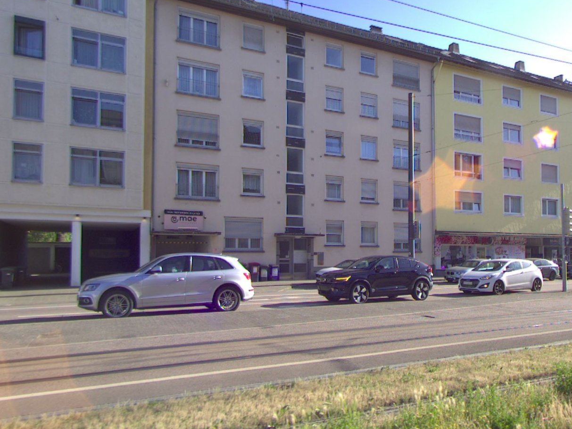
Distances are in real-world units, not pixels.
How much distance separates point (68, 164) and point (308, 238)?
43.3 ft

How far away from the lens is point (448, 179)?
1299 inches

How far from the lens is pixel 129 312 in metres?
10.7

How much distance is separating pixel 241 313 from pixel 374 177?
2172 centimetres

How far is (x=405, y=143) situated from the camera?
31927 millimetres

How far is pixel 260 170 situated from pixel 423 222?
12279mm

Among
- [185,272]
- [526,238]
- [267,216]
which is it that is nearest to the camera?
[185,272]

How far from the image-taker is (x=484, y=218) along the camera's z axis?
34108 millimetres

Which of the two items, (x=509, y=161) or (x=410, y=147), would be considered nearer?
(x=410, y=147)

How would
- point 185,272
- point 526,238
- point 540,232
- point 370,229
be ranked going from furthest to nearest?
point 526,238 → point 540,232 → point 370,229 → point 185,272

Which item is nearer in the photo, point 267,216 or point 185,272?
point 185,272

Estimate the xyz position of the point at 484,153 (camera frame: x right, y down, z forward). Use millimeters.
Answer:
(15298, -4531, 34429)

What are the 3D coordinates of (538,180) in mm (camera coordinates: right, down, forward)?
(21004, -2765, 36582)

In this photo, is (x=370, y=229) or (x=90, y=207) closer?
(x=90, y=207)

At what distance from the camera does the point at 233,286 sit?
530 inches

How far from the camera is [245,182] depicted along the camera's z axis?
105ft

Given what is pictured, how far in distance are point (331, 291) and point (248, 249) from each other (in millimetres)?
11344

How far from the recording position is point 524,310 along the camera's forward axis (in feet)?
34.8

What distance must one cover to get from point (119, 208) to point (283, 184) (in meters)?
9.03

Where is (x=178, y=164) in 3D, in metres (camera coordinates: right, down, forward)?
(-5.73, -2.59, 26.30)

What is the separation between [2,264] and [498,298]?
21.6 m

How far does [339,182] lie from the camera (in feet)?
97.7

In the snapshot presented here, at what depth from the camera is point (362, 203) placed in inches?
1187
